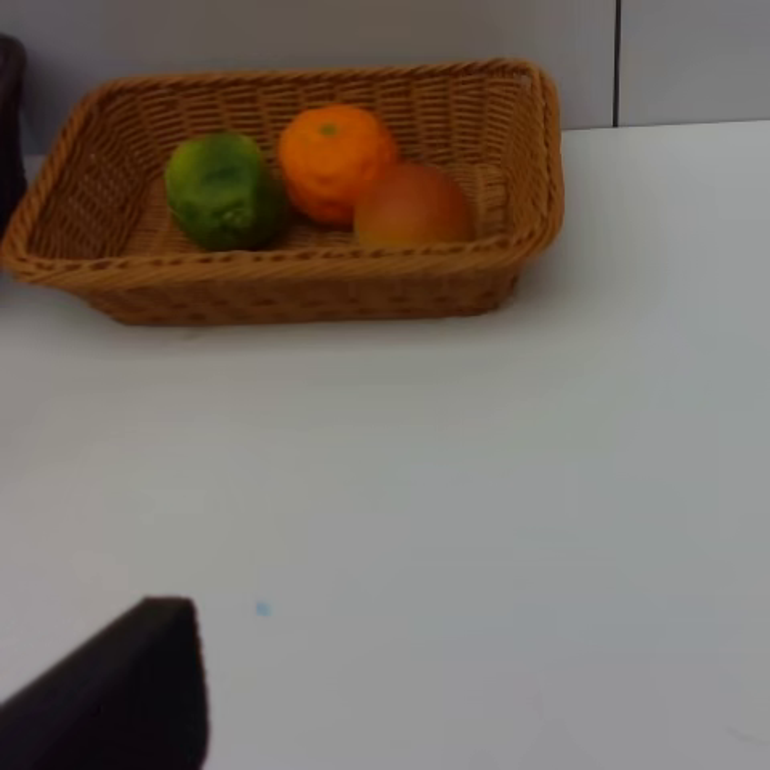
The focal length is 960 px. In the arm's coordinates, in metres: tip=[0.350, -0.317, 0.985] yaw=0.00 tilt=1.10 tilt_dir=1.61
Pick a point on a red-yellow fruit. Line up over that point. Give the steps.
Red-yellow fruit: pixel (411, 207)
Where the gripper would land: below the picture
Error right in the picture: about -0.072 m
Error up in the picture: about 0.359 m
Picture right, in the arm's axes = (cos(yaw), sin(yaw)) = (cos(0.00), sin(0.00)) = (1.000, 0.000)
Picture up, in the arm's axes = (-sin(yaw), cos(yaw)) = (0.000, 1.000)
Move = error right * picture right + error up * picture up = -0.072 * (1.000, 0.000) + 0.359 * (0.000, 1.000) = (-0.072, 0.359) m
Goal = tip + move = (0.350, -0.317) + (-0.072, 0.359) = (0.278, 0.042) m
Length of the move = sqrt((-0.072)^2 + 0.359^2) = 0.366 m
Already lined up (within 0.02 m)? 0.366 >= 0.02, so no
